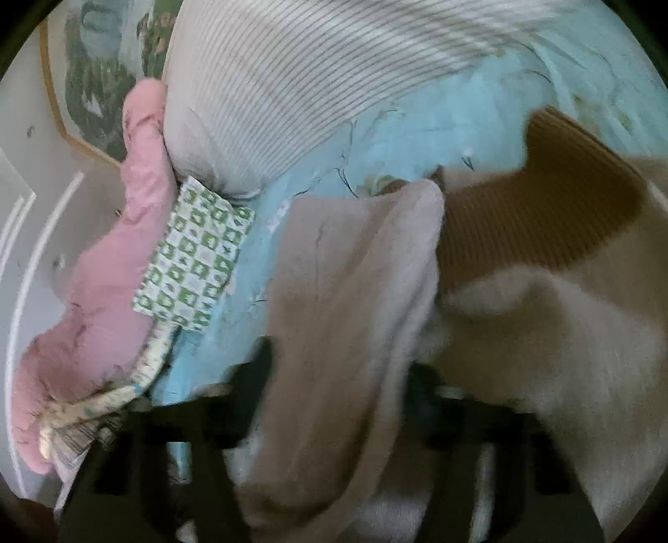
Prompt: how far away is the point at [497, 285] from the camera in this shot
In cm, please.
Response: Around 9.5 centimeters.

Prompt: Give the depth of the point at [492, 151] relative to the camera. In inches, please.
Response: Depth: 4.8 inches.

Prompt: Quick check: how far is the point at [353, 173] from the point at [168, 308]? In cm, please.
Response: Straight line: 49.1 centimeters.

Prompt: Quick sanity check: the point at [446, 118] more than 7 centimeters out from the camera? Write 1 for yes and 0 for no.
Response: 1

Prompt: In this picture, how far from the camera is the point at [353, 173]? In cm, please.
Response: About 23.6 centimeters.

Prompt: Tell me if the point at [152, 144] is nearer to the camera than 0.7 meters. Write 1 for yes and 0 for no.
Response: 1

